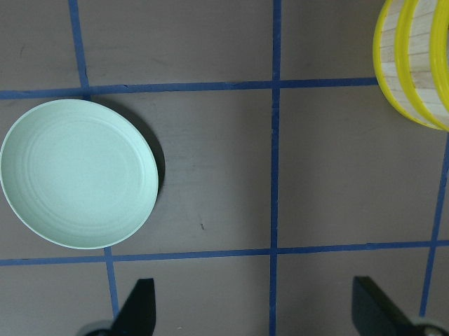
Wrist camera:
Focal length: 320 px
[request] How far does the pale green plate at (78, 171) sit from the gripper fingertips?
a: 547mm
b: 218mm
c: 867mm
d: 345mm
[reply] d
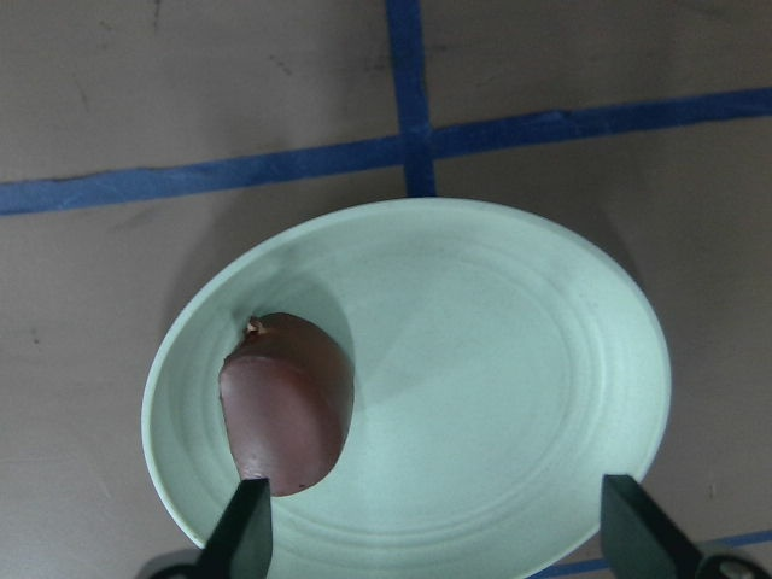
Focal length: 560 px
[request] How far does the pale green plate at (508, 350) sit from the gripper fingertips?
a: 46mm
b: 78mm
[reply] b
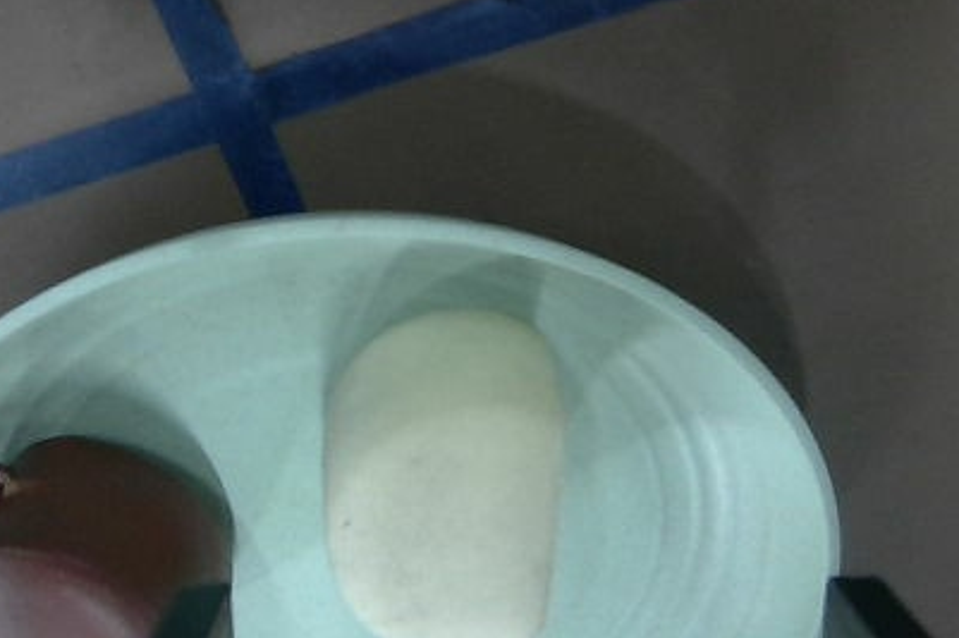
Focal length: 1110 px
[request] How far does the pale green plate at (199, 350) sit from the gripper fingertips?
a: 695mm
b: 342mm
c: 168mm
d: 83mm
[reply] d
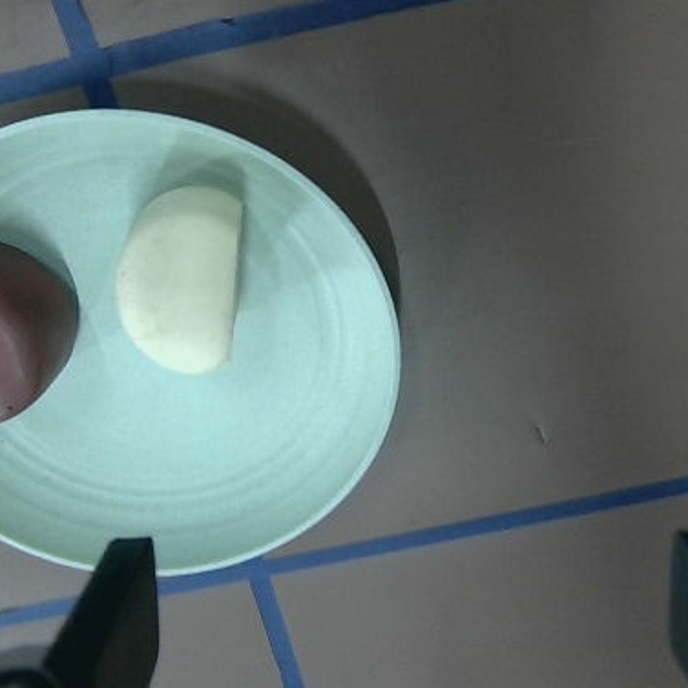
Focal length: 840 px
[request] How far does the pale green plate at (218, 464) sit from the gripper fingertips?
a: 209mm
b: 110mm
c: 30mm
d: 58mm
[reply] a
